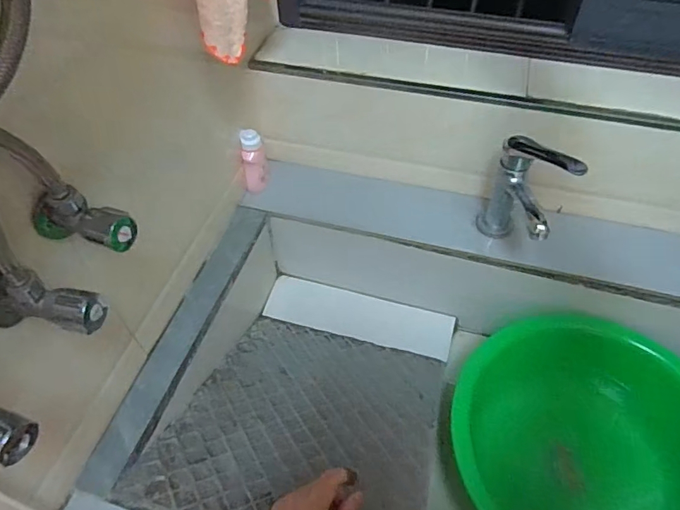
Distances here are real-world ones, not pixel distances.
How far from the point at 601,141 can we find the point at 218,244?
2.172 feet

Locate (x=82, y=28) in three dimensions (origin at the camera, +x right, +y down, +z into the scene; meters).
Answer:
(-0.219, -0.192, 0.416)

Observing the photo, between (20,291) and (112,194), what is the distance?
15.3cm

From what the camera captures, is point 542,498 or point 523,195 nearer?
point 523,195

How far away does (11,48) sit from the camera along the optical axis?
0.253m

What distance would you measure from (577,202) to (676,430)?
0.397 meters

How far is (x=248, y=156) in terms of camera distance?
2.550 feet

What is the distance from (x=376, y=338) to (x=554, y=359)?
0.291 meters

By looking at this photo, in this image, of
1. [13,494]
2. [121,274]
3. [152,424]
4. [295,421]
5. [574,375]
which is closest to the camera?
[13,494]

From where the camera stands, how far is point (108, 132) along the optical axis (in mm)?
478

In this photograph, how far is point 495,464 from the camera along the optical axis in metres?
0.728

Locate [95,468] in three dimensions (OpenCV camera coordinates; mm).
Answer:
(-273, 237, 546)

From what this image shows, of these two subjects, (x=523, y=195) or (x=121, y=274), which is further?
(x=523, y=195)

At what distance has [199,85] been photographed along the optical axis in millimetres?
628

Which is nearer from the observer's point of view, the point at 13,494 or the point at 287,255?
the point at 13,494

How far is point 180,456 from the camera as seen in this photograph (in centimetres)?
59.3

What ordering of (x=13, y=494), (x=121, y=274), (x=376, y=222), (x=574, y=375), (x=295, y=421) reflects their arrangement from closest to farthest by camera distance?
(x=13, y=494)
(x=121, y=274)
(x=295, y=421)
(x=574, y=375)
(x=376, y=222)

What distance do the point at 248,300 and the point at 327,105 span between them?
1.205 ft

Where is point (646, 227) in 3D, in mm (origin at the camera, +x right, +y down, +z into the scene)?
(524, -47, 838)

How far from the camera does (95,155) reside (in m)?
0.462

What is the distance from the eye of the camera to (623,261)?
87.5cm

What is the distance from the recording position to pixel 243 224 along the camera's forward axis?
0.769 meters

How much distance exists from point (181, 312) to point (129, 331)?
0.342 ft
